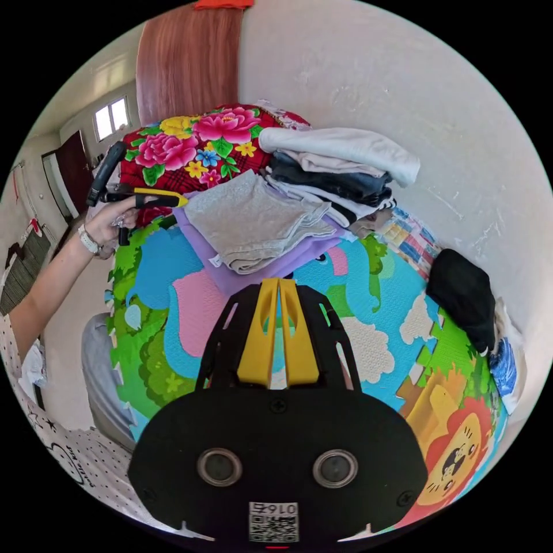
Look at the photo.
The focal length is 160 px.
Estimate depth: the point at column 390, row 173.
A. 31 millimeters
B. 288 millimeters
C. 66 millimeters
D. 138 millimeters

B

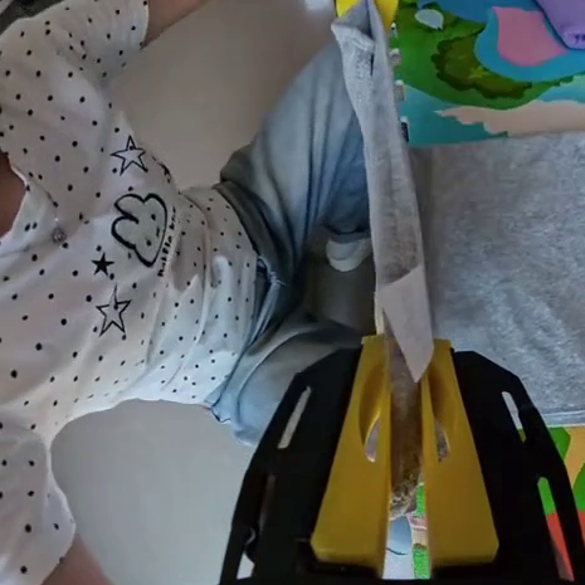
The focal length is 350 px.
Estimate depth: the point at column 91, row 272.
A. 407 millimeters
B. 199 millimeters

A

